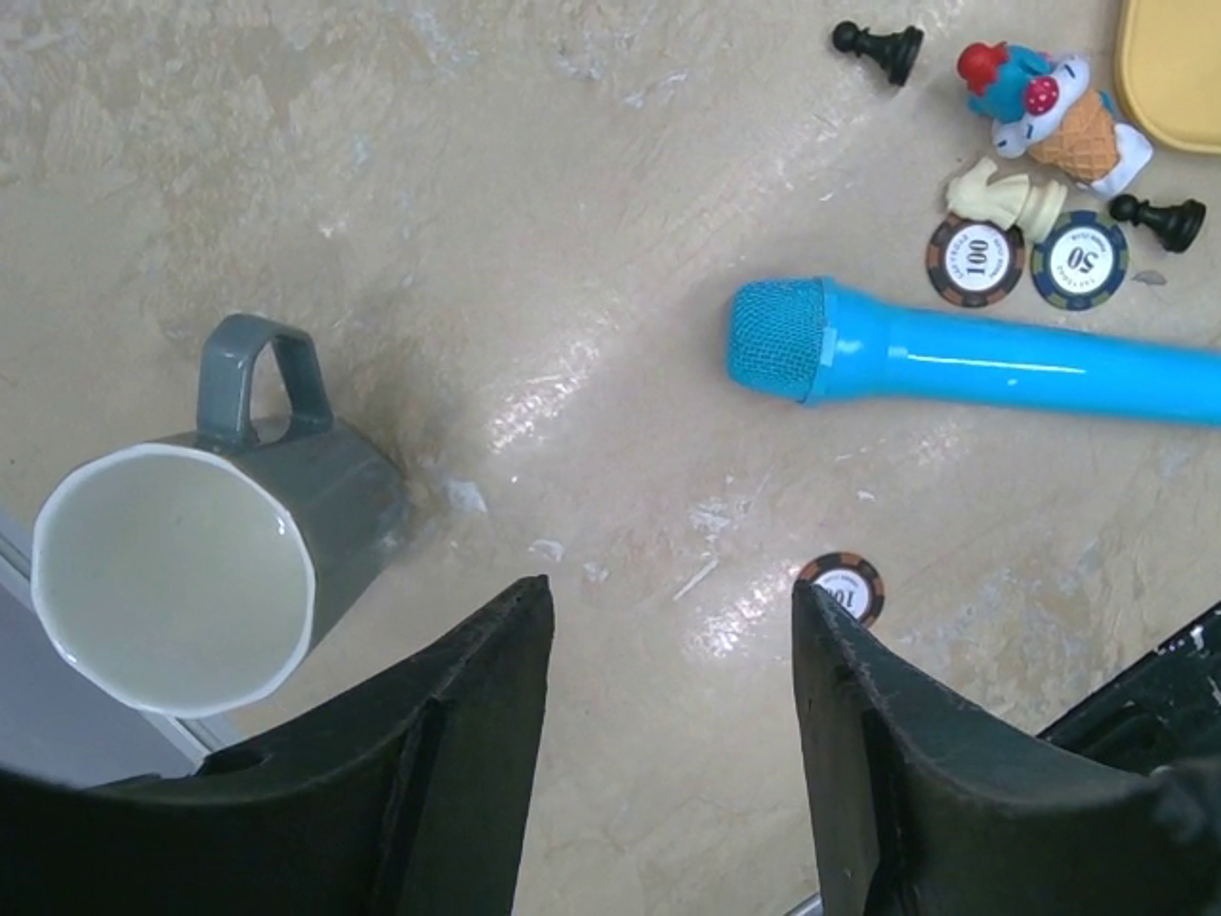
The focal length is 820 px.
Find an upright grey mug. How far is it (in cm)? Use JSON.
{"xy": [218, 554], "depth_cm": 23.6}
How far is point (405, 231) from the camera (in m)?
0.324
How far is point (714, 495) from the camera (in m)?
0.351
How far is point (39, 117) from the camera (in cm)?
31.1
